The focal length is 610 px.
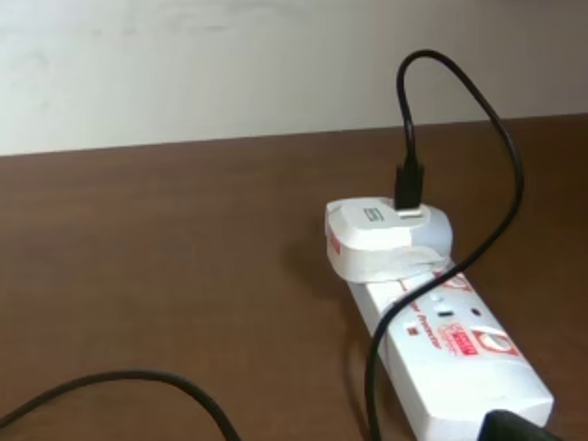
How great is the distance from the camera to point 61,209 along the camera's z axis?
491 mm

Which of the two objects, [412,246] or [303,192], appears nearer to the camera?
[412,246]

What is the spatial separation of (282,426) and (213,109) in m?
0.37

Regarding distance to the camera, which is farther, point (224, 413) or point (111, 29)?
point (111, 29)

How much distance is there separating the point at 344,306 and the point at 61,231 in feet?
0.74

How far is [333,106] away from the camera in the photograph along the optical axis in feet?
2.08

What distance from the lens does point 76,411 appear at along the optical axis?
308 mm

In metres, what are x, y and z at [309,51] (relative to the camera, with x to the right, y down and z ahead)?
(0.013, -0.164, 0.600)

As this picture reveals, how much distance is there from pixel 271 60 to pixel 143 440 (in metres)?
0.40

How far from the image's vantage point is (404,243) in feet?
1.21

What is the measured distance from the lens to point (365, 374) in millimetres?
338

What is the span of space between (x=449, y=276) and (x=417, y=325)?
0.168ft

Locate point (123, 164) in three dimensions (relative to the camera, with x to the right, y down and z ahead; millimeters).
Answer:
(-164, -54, 567)

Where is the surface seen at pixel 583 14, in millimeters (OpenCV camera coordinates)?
(277, -202, 645)

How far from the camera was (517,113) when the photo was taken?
68.6cm

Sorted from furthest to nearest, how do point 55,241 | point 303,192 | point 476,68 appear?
point 476,68
point 303,192
point 55,241

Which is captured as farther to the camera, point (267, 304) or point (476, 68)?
point (476, 68)

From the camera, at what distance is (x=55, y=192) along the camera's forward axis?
1.698ft

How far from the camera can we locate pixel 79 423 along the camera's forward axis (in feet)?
0.99

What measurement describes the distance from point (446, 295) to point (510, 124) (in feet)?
1.19

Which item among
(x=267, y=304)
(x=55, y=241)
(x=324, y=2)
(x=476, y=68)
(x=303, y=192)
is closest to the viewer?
(x=267, y=304)

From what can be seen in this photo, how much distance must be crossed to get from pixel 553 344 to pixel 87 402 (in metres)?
0.26

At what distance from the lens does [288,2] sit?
57.2cm
